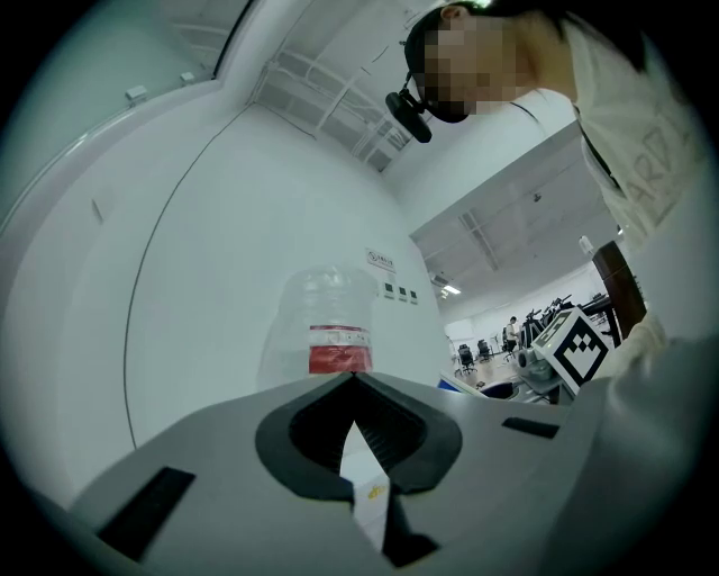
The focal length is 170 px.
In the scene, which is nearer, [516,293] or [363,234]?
[363,234]

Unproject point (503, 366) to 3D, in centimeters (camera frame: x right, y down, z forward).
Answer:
(455.2, 246.1, 402.7)

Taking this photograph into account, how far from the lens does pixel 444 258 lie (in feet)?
14.278

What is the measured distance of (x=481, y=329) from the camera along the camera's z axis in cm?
499.0

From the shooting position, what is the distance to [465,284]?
5.297 m

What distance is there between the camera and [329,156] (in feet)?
4.496

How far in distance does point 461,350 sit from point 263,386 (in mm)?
6421

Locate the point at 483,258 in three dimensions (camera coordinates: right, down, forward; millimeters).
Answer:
(3750, -870, 4338)

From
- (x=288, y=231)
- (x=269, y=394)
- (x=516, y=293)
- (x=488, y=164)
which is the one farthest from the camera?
(x=516, y=293)

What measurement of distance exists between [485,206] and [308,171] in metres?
3.707

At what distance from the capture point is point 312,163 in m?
1.113

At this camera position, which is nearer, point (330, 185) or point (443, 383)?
point (443, 383)

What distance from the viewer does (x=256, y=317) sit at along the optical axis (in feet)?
1.582

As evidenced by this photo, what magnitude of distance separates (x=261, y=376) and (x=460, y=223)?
4.208 metres

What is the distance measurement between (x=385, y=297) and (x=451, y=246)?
152.06 inches

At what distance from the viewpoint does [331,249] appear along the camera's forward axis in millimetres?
852

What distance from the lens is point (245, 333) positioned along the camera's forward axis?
1.445 ft

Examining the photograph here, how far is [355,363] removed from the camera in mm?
354

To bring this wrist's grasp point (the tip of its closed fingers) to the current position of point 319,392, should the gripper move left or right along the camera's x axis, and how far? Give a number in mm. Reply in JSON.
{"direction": "left", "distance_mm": 26}

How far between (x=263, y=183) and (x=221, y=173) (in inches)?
8.26

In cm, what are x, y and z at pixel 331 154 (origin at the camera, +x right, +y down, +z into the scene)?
(-25.6, -132.0, 142.3)

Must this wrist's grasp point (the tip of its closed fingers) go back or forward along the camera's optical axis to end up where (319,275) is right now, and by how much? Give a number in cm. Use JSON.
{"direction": "forward", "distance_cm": 31.0}

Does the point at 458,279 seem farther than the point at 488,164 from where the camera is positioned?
Yes

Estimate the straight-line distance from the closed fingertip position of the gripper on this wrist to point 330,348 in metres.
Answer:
0.250

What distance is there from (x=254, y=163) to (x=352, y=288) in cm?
91.8

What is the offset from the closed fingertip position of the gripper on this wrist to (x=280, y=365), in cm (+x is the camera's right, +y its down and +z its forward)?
(-19.0, 13.0, 24.8)

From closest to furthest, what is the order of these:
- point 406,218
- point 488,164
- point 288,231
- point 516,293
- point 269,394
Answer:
point 269,394, point 288,231, point 488,164, point 406,218, point 516,293
